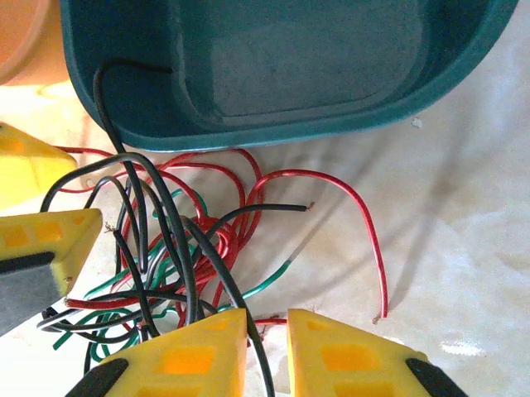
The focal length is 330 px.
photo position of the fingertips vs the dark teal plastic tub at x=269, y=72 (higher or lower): lower
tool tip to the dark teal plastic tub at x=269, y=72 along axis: 4.6 in
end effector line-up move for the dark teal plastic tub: 0.1 in right, 2.3 in up
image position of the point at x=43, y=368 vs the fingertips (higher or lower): lower
